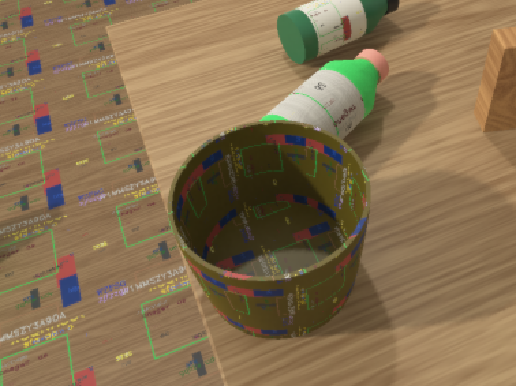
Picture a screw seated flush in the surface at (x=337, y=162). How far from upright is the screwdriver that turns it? 87°
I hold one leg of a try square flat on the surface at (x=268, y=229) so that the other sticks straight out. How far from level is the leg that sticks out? 90°
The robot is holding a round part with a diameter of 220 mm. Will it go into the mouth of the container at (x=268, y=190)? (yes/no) No
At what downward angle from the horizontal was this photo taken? 51°
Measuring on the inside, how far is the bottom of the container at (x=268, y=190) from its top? 75 mm
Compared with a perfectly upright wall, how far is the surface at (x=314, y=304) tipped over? 5°
